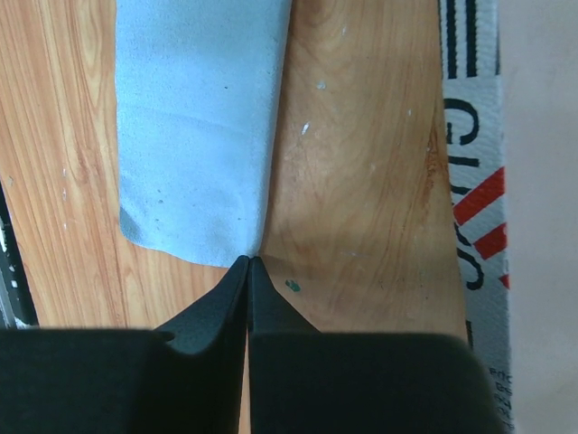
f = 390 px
<question>Estimate depth: the point at 572,327.</question>
<answer>It's 11.6 cm away.</answer>
<question>Estimate depth: the point at 295,390.</question>
<answer>It's 3.1 cm away.</answer>
<question>Estimate depth: the point at 184,105.</question>
<answer>It's 13.7 cm away.</answer>
<question>Estimate depth: the point at 554,198.</question>
<answer>It's 11.2 cm away.</answer>
<question>Estimate depth: the point at 296,242.</question>
<answer>It's 14.4 cm away.</answer>
<question>Estimate depth: the point at 536,114.</question>
<answer>It's 10.7 cm away.</answer>
<question>Depth estimate for the point at 423,31, please.</question>
<answer>That's 10.9 cm.</answer>
<question>What is the direct line distance between the point at 295,390 and the point at 184,105?</question>
<answer>My estimate is 12.5 cm.</answer>
